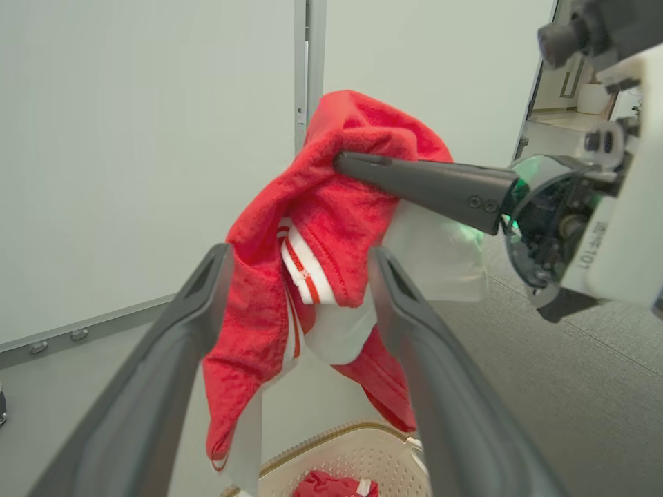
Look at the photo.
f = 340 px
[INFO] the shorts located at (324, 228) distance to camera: 17.1 cm.
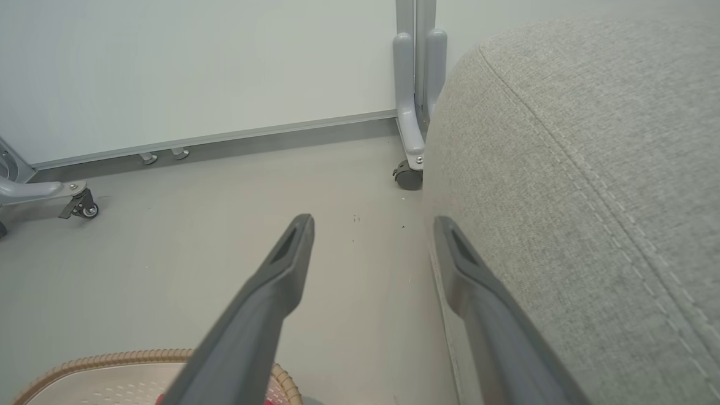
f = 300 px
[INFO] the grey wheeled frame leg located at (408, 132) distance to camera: 61.2 cm.
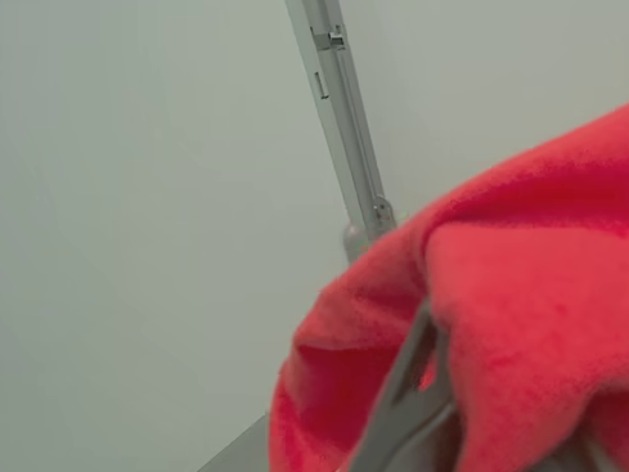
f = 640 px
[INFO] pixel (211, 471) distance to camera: 81.4 cm.
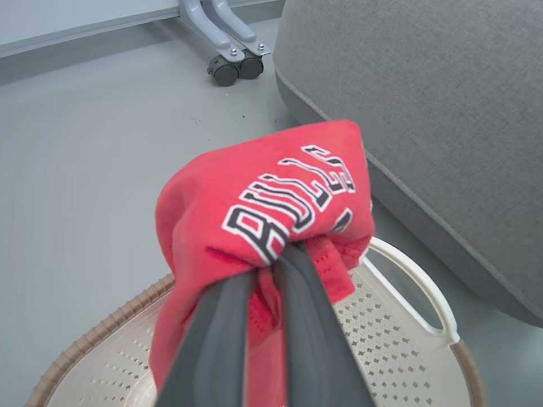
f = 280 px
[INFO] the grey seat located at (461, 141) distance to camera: 27.9 cm.
